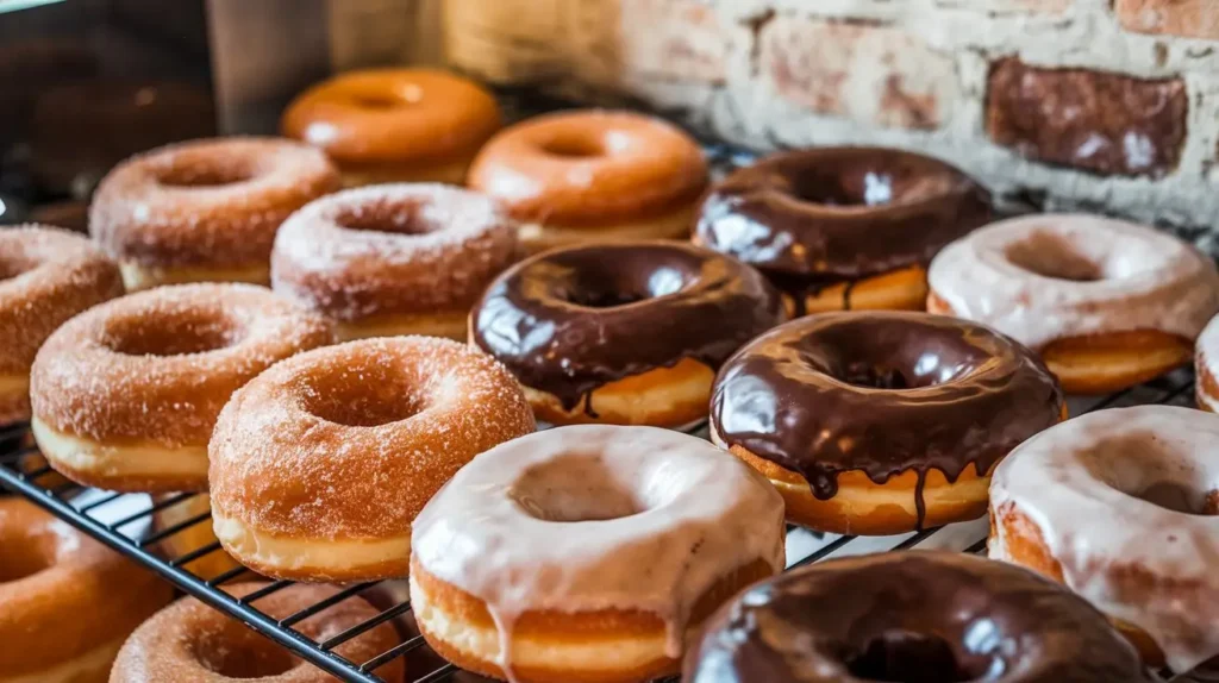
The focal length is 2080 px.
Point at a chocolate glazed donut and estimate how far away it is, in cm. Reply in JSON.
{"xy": [910, 628], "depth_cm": 46.5}
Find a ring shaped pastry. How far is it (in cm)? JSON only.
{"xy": [881, 417], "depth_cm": 53.2}
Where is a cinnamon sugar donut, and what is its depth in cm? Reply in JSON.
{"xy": [352, 452], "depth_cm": 54.1}
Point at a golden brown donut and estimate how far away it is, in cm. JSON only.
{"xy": [157, 381], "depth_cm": 58.9}
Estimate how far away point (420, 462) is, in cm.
54.3
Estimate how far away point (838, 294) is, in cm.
65.1
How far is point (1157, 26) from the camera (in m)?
0.641
